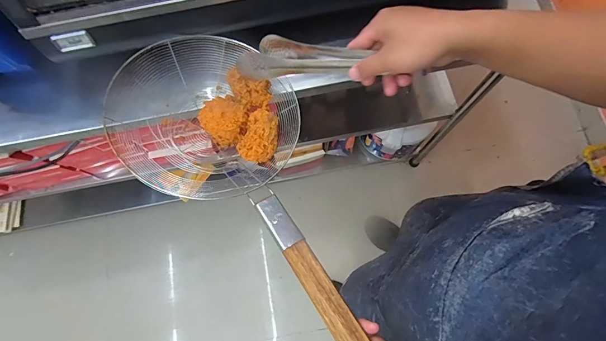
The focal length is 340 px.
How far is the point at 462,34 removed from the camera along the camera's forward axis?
0.35 meters

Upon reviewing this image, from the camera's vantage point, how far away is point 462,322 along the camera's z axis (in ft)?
1.07

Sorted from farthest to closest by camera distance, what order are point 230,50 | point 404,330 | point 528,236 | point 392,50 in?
point 230,50, point 404,330, point 392,50, point 528,236

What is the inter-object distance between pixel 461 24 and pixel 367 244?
1219mm

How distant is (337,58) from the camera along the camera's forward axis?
473 millimetres

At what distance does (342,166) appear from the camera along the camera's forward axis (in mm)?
1392

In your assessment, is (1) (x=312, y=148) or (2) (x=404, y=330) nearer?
(2) (x=404, y=330)

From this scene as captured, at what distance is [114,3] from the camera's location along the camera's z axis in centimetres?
53.2

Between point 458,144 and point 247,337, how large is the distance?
1.32 m

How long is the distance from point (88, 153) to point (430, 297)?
836mm

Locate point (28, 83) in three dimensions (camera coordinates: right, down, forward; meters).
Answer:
(-0.555, -0.177, 0.688)

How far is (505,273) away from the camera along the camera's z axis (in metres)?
0.31

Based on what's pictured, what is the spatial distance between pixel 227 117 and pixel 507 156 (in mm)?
1280

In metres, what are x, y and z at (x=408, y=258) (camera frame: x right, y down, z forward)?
(0.160, 0.134, 0.515)

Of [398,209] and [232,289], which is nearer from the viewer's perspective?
[398,209]

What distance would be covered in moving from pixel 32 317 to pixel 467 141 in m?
2.01

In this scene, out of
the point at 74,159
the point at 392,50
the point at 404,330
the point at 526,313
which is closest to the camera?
the point at 526,313

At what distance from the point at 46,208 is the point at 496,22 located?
1591 millimetres

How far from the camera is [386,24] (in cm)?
38.0

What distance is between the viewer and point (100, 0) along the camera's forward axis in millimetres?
524

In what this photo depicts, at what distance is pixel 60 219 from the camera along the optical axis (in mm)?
1352

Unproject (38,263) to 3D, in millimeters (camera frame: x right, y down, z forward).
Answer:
(-1126, 396, 1446)

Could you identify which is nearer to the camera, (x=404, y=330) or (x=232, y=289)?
(x=404, y=330)
